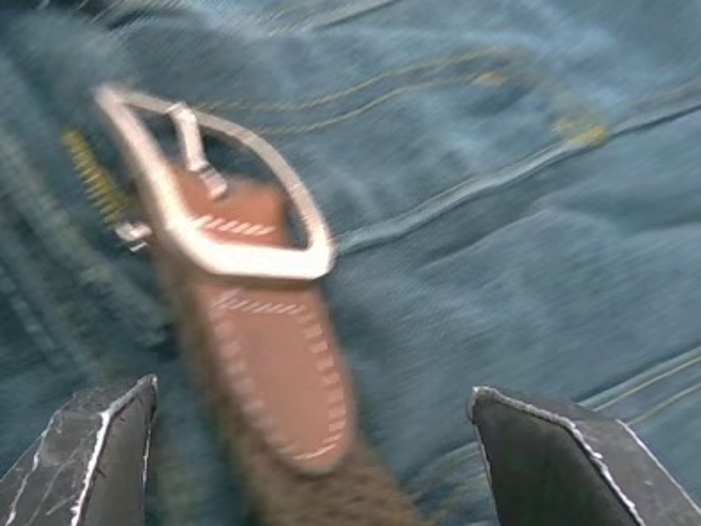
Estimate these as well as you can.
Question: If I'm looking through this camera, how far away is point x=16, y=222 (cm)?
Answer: 12.0 cm

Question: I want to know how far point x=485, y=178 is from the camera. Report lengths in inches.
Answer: 7.1 in

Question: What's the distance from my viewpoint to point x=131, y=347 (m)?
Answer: 0.117 m

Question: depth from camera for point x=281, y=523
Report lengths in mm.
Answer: 101 mm

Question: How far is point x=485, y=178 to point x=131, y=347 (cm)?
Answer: 10.1 cm

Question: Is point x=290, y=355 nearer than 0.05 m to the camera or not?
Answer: No

